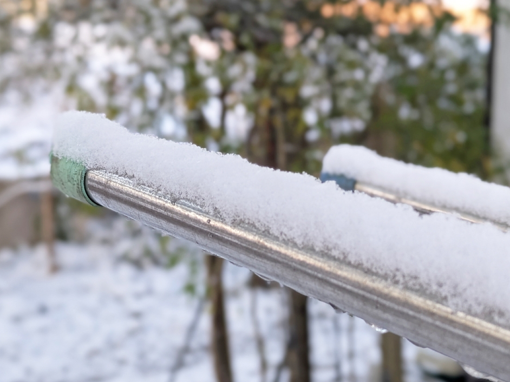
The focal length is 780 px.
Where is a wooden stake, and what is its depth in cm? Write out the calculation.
Position in the image: (48, 228)
Endpoints: (45, 191), (52, 272)
Size in pixels = sqrt((52 - 45)^2 + (272 - 191)^2) = 81 px
Actual size: about 48.2 cm
Distance = focal length * actual size / size in pixels = 780 * 48.2 / 81 = 464.1 cm
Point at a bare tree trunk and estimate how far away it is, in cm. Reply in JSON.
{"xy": [220, 334], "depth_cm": 333.1}
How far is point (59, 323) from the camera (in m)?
4.061
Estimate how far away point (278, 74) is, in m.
2.638
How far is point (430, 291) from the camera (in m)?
1.011
